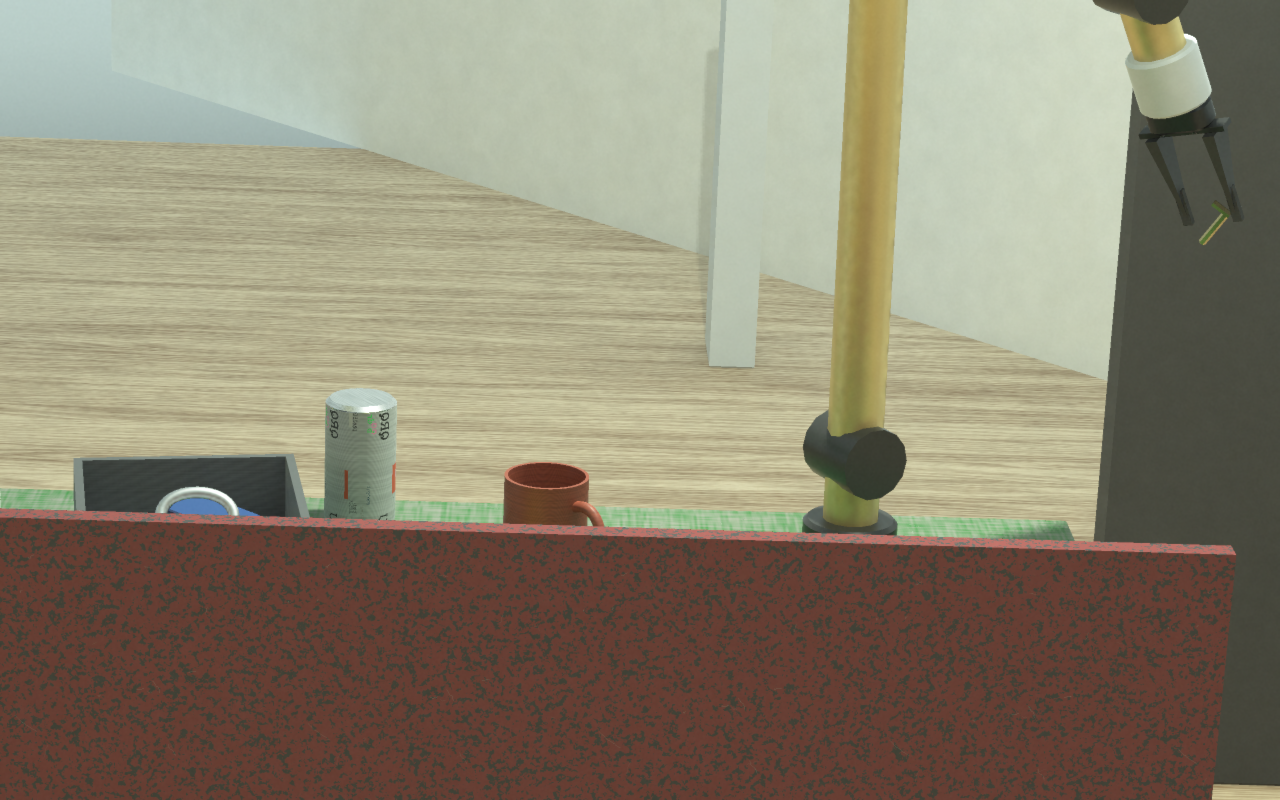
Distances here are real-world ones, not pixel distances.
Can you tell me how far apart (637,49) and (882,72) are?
388.4 centimetres

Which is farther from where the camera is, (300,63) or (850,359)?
(300,63)

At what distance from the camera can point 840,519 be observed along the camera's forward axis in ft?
9.924

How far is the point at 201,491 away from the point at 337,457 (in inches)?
9.15

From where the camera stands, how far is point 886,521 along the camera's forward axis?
3.043 meters

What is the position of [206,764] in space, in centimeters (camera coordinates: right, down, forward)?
(-32.8, 27.5, 249.1)

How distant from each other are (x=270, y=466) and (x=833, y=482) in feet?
1.696

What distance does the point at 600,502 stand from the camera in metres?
5.220

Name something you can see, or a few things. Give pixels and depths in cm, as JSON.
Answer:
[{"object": "can", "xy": [360, 454], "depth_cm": 303.3}]

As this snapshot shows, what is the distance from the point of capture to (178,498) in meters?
2.827

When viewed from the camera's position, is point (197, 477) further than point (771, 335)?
No

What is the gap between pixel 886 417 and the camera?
18.731 ft

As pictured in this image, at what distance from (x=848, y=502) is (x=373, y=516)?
0.440 meters

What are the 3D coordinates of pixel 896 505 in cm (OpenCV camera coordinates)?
(41.0, 16.8, 526.4)

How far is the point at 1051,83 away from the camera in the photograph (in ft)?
19.518

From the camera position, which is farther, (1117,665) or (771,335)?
(771,335)

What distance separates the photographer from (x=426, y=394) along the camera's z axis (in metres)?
5.729

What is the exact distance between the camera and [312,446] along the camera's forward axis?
543.1cm
